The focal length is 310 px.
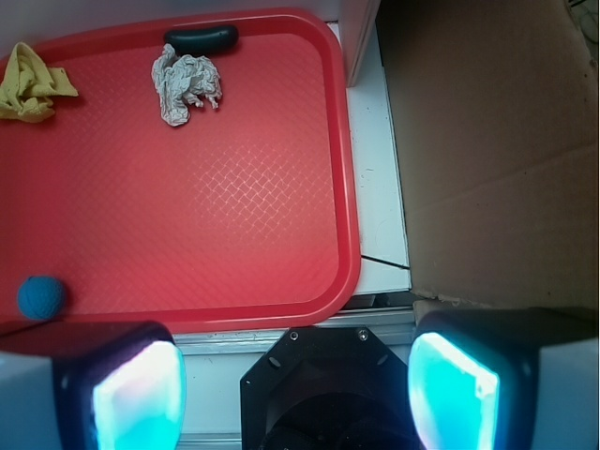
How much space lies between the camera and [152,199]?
0.975 feet

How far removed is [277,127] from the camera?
0.302 metres

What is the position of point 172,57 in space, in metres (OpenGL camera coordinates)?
(-0.111, 0.170, -0.297)

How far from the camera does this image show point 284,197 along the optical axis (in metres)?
0.301

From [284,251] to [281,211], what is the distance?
39 millimetres

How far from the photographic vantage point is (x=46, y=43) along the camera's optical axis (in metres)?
0.303

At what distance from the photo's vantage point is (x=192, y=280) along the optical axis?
0.955ft

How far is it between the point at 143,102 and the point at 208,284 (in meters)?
0.195

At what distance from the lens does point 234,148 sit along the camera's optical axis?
0.987 feet

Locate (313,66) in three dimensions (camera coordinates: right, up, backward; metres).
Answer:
(0.029, 0.165, -0.306)

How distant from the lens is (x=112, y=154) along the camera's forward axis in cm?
30.1

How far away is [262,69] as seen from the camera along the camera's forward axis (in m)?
0.305

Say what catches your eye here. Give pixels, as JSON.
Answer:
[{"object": "brown cardboard panel", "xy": [497, 150]}]

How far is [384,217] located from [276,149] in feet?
0.410

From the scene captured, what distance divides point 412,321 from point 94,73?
0.410m
